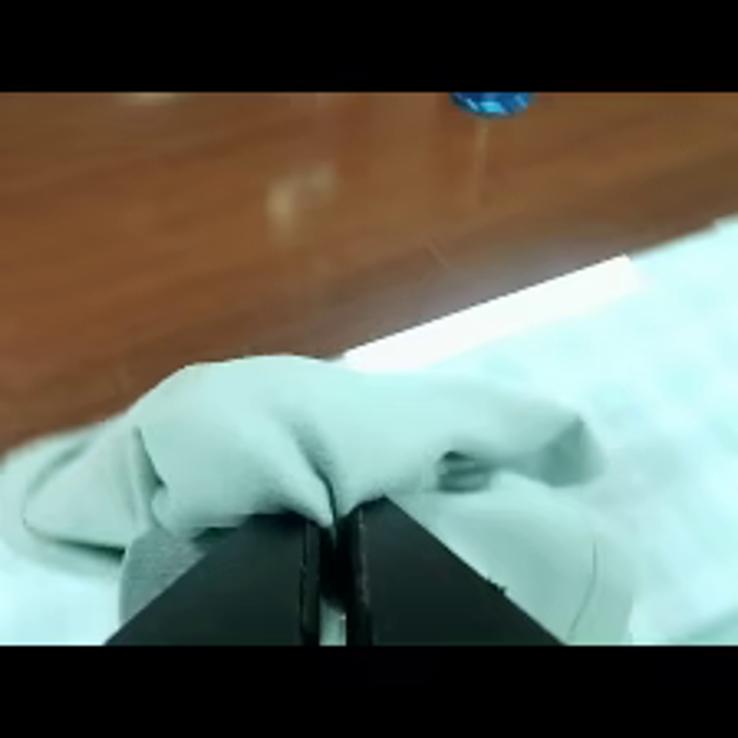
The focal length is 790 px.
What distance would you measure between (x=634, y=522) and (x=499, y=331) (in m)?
0.233

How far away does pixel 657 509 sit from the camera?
686 mm

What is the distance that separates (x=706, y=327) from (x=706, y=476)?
0.578ft

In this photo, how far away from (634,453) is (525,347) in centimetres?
14.8

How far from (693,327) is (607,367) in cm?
10.8

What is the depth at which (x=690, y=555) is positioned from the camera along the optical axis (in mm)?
662

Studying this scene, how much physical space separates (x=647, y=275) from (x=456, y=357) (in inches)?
9.42

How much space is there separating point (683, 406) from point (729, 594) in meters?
0.184

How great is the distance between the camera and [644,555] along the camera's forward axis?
662mm

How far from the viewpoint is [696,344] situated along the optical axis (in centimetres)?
79.1

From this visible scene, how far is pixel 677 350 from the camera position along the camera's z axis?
2.582ft

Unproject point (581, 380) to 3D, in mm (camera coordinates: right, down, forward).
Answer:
(230, -1, 766)

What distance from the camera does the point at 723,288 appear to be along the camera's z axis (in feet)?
2.736

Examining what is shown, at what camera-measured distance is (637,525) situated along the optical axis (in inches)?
26.66

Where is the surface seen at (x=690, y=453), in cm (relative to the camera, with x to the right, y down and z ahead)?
(31.5, 6.5, 71.9)

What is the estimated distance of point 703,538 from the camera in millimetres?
670

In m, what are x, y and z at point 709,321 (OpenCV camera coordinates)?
(0.374, -0.062, 0.809)

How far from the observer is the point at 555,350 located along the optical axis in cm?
78.9
